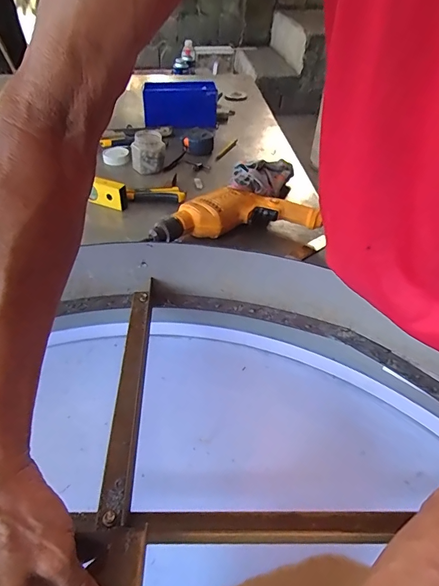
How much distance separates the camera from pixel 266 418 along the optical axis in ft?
1.543

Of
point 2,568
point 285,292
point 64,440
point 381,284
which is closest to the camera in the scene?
point 2,568

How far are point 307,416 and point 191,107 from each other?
0.955 metres

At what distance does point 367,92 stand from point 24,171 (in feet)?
0.696

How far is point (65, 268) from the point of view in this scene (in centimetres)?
29.0

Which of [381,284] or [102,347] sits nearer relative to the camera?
[381,284]

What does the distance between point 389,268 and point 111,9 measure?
0.261 meters

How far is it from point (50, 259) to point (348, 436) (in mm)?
379

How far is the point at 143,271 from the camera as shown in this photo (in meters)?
0.484

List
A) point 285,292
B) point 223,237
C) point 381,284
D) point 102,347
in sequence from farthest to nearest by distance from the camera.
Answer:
point 223,237 → point 102,347 → point 285,292 → point 381,284

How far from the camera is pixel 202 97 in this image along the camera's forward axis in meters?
1.146

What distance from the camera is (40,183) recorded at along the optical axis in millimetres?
258

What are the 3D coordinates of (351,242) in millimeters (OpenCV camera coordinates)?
(109, -41, 343)

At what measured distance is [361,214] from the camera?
0.308 metres

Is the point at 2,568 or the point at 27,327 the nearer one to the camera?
the point at 2,568

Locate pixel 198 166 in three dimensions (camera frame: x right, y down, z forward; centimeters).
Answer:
(-5.6, -30.3, 97.9)

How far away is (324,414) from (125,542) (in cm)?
29.2

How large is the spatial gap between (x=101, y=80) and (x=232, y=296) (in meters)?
0.298

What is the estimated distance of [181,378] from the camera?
1.632 ft

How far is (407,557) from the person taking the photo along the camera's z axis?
23.5 cm

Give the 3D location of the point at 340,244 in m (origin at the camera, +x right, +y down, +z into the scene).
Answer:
(0.106, -0.042, 0.364)

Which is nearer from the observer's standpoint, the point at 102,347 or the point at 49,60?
the point at 49,60

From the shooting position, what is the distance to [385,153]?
0.255 metres
